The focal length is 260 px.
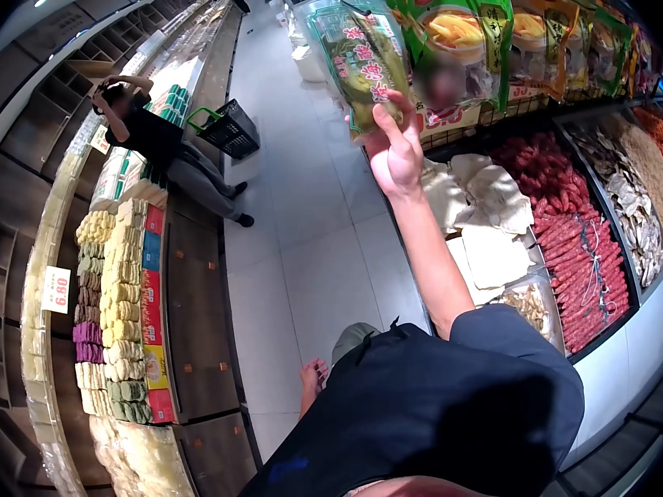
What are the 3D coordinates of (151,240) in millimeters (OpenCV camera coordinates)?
(-1226, -56, 1421)

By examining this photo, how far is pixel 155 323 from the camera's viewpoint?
1.28 metres

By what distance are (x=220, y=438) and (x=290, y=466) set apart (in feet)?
5.75

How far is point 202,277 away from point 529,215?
197.2 centimetres

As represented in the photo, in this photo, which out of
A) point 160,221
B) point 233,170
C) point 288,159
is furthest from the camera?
point 233,170

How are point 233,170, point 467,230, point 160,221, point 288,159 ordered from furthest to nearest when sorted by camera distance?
point 233,170 → point 288,159 → point 160,221 → point 467,230

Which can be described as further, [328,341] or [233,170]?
[233,170]

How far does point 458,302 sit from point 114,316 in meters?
1.70

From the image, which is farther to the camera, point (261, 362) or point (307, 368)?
point (261, 362)

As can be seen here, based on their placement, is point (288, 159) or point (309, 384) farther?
point (288, 159)

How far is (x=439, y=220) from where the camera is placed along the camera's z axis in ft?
2.26

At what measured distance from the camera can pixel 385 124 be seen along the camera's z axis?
0.28 m

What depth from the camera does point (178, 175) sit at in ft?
5.38

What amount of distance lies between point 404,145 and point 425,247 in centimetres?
15.1

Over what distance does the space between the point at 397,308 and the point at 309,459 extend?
4.638ft

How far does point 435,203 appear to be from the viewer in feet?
2.28

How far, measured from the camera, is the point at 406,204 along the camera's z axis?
1.120ft

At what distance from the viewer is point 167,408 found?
108.0 centimetres

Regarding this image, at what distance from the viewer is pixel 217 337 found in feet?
5.66

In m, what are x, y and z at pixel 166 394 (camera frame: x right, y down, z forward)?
(-1.016, 0.909, 1.137)

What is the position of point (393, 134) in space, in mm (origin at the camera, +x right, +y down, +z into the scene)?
(79, -142, 290)

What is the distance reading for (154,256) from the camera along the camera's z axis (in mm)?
1439

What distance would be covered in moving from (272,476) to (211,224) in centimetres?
215.8
